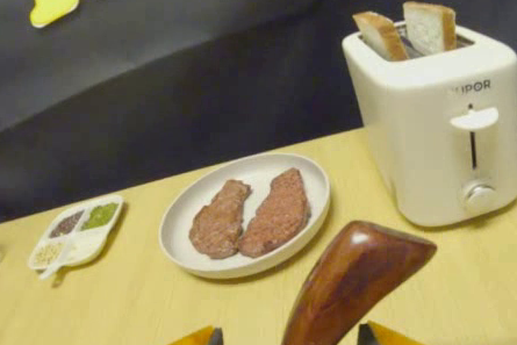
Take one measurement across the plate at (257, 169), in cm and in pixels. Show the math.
Actual span ≈ 20.1 cm
Edges: (161, 247), (329, 187)
Apparent span = √((329 − 161)² + (247 − 187)²) = 178 px
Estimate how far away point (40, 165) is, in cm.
69.0
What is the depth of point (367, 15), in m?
0.315
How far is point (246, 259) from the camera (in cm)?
35.8
